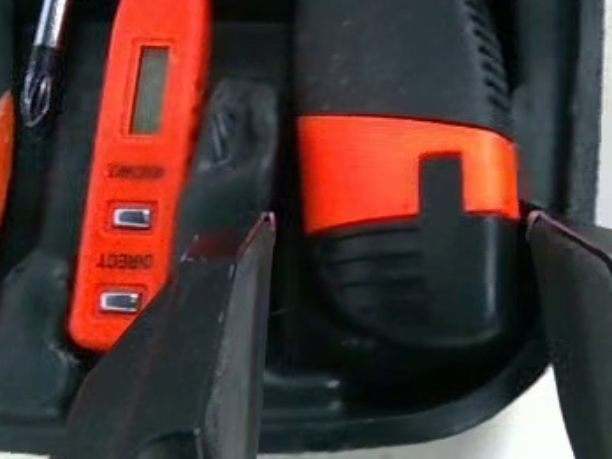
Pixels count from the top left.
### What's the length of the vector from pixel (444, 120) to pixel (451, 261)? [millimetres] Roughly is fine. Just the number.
21

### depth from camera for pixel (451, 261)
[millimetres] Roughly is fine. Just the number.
97

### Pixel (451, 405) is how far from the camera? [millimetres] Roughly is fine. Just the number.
96

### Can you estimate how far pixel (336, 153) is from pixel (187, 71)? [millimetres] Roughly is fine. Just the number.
33

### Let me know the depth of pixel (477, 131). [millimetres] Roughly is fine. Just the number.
100

